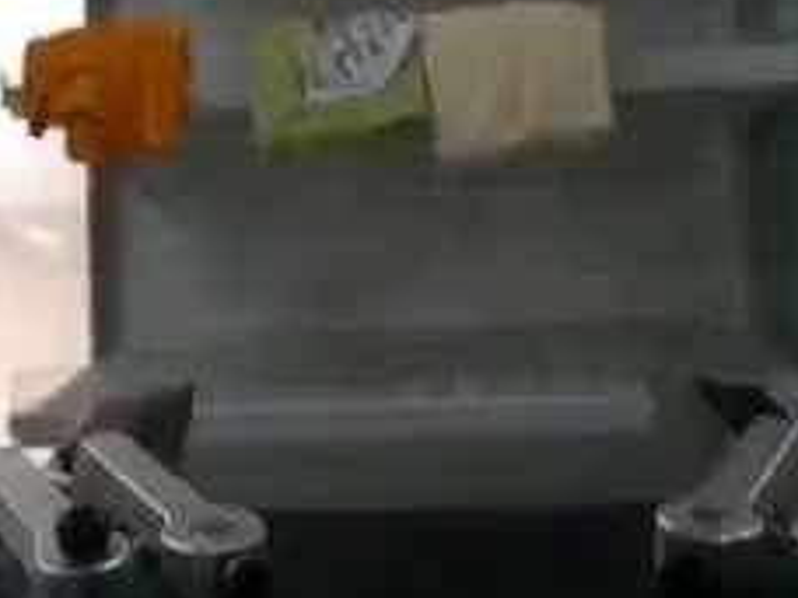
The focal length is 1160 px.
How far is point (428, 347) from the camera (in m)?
1.48
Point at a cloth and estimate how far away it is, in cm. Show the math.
Location: (519, 54)
Edge pixels: (430, 88), (607, 65)
Apparent size = √((607 − 430)² + (88 − 65)²) = 178 px
Physical size ≈ 18.7 cm
Depth = focal length × physical size ÷ apparent size = 1160 × 18.7 ÷ 178 = 121.9 cm
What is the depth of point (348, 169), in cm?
161.6
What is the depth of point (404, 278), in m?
1.61
